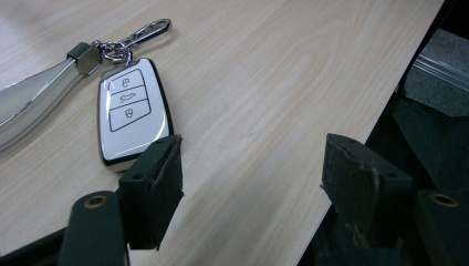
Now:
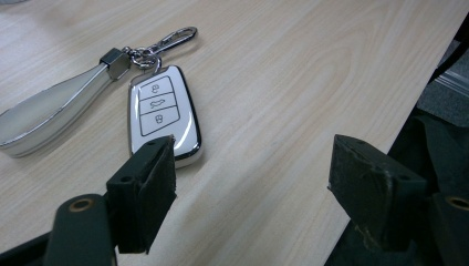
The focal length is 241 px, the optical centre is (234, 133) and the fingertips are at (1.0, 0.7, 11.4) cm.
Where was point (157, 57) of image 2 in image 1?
[128, 50]
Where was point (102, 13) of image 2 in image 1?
[71, 8]
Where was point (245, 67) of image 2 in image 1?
[221, 57]
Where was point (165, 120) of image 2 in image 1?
[135, 114]
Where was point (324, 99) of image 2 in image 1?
[303, 87]
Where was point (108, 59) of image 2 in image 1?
[76, 53]
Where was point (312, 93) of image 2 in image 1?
[290, 82]
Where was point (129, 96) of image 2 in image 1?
[99, 91]
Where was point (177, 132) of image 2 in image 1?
[149, 126]
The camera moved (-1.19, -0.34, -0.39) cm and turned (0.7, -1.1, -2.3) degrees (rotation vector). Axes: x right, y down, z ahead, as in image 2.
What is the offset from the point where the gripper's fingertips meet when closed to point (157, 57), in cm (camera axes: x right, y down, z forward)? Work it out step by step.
Same point in image 1: (128, 50)
Lens distortion: small
Corrected for the turn = (128, 50) rotated by (-0.7, 1.1, 2.3) degrees = (137, 50)
Disparity in x = 137 - 157 = -20 px
Pixels from centre = 137 - 234 = -97 px
Depth = (focal length × move right - pixels from centre × move ahead) / disparity = (241 × (-1.19) - (-97) × (-0.39)) / (-20) = (-286.79 - 37.83) / (-20) = -324.62 / (-20) = 16.2 cm
Right of the camera = (x - centre x) × depth / focal length = (157 - 234) × 16.2 / 241 = -5.2 cm
Down from the camera = (y - centre y) × depth / focal length = (57 - 133) × 16.2 / 241 = -5.1 cm
Offset = (right, down, depth) - fingertips = (-5.2, -5.1, 16.2) - (1.0, 0.7, 11.4) = (-6.2, -5.8, 4.8) cm
Between the fingers? no
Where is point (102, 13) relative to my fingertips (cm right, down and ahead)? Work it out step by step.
Same point in image 1: (71, 8)
Lens distortion: small
Corrected for the turn = (71, 8) rotated by (-0.7, 1.1, 2.3) degrees = (84, 7)
Disparity in x = 84 - 102 = -18 px
Pixels from centre = 84 - 234 = -150 px
Depth = (focal length × move right - pixels from centre × move ahead) / disparity = (241 × (-1.19) - (-150) × (-0.39)) / (-18) = (-286.79 - 58.5) / (-18) = -345.29 / (-18) = 19.2 cm
Right of the camera ≈ -10.7 cm
Down from the camera ≈ -9.6 cm
Offset = (right, down, depth) - fingertips = (-10.7, -9.6, 19.2) - (1.0, 0.7, 11.4) = (-11.7, -10.3, 7.8) cm
Between the fingers? no
